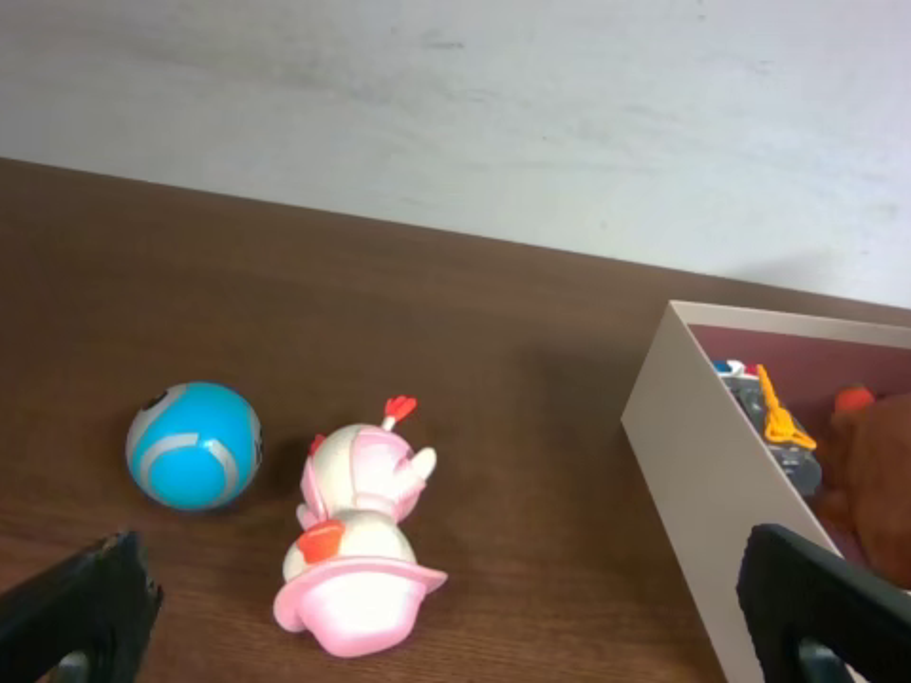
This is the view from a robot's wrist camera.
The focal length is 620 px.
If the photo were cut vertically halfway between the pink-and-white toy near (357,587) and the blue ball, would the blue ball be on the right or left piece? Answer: left
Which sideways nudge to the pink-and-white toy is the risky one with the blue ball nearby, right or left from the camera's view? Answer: left
